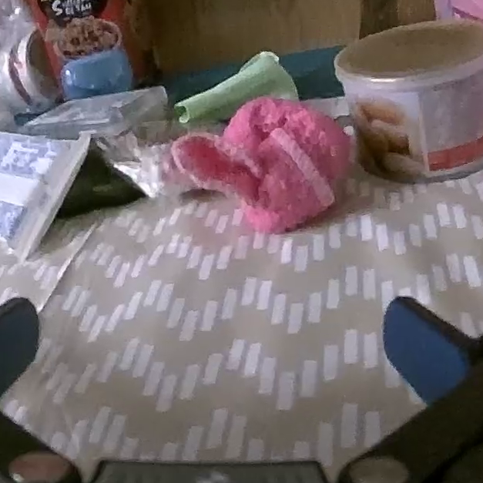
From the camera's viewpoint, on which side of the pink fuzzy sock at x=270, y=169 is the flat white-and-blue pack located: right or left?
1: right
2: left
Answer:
2
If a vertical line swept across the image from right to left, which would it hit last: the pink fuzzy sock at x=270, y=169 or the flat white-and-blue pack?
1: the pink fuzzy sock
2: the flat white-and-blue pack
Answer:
2
